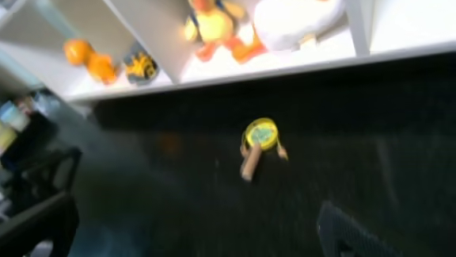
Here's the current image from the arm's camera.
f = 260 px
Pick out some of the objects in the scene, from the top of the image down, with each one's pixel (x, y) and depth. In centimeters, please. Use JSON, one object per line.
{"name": "white shelf", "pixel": [337, 44], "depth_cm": 33.3}
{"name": "orange toy figure", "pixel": [77, 51], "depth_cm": 62.8}
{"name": "yellow toy truck", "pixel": [141, 69], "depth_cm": 54.5}
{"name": "white shelf", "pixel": [87, 89], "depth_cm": 76.9}
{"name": "yellow rattle drum", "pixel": [262, 134], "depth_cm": 40.5}

